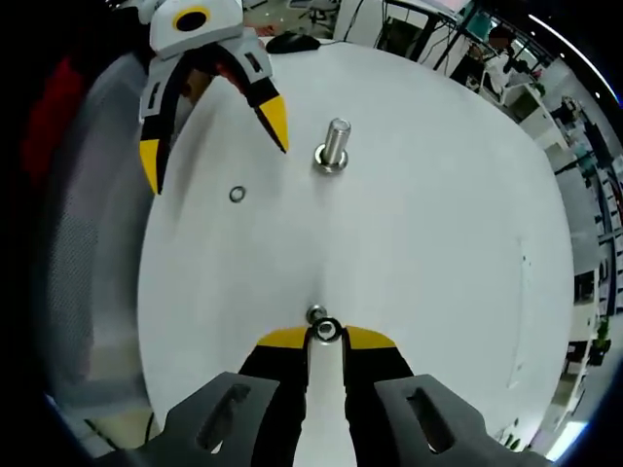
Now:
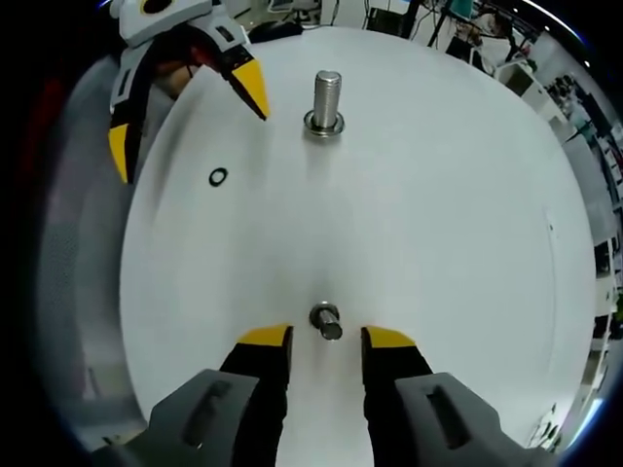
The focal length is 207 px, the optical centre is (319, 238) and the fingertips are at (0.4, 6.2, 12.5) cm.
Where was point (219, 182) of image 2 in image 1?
[238, 199]
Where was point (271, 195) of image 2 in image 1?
[281, 215]
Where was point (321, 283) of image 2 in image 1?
[317, 291]
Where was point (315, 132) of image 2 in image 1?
[323, 167]
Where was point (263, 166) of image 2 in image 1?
[277, 190]
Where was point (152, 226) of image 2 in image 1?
[173, 231]
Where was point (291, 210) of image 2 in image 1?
[298, 231]
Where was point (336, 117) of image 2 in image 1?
[342, 154]
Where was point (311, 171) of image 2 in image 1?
[318, 199]
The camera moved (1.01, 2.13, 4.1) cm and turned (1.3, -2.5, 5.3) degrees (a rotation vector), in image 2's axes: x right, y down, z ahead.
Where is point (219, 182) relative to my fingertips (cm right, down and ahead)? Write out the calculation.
Same point in image 1: (238, 199)
Lens distortion: too large to triangulate
Depth by eye ≈ 16.1 cm
Right of the camera ≈ -8.7 cm
Down from the camera ≈ -4.9 cm
From the fingertips = (right, down, depth) − fingertips = (-8.7, -4.9, 16.1) − (0.4, 6.2, 12.5) = (-9.1, -11.1, 3.6) cm
Between the fingers? no
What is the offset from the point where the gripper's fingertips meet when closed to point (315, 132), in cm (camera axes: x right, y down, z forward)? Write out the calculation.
Same point in image 1: (323, 167)
Lens distortion: too large to triangulate
Depth by eye ≈ 16.1 cm
Right of the camera ≈ -0.3 cm
Down from the camera ≈ -9.0 cm
From the fingertips = (right, down, depth) − fingertips = (-0.3, -9.0, 16.1) − (0.4, 6.2, 12.5) = (-0.7, -15.2, 3.6) cm
Between the fingers? no
